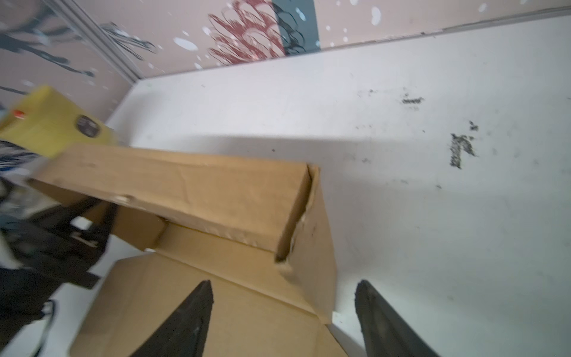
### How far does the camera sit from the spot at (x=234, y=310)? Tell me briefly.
Seen from the camera, the spot at (x=234, y=310) lies at a depth of 23.5 centimeters.

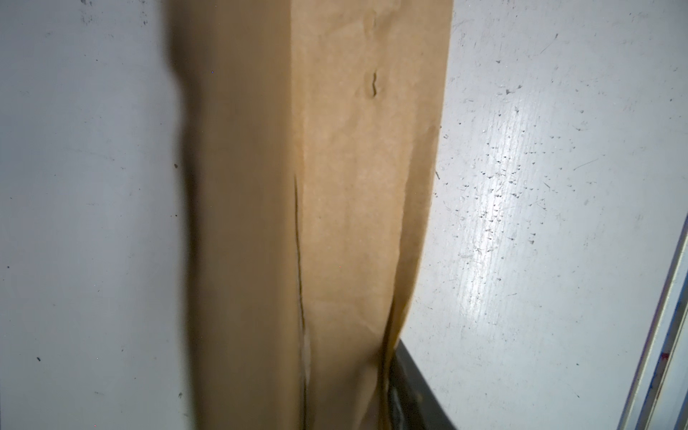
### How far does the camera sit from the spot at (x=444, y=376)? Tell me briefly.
Seen from the camera, the spot at (x=444, y=376) lies at a depth of 24.3 centimeters.

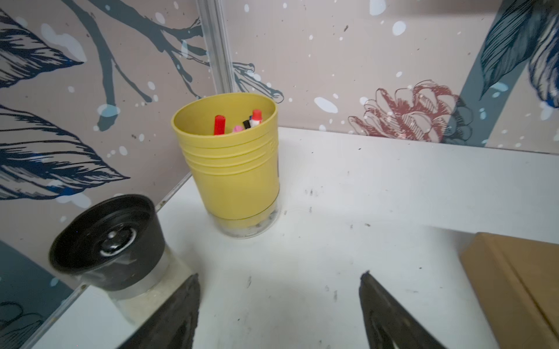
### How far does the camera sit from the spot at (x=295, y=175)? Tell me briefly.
Seen from the camera, the spot at (x=295, y=175) lies at a depth of 37.5 centimeters.

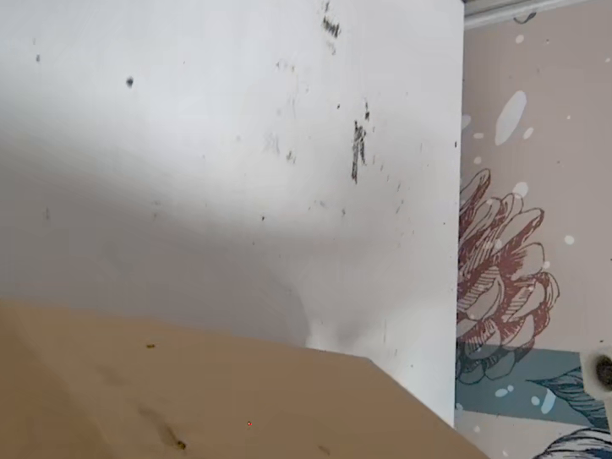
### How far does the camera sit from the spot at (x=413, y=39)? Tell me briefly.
Seen from the camera, the spot at (x=413, y=39) lies at a depth of 60.6 centimeters.

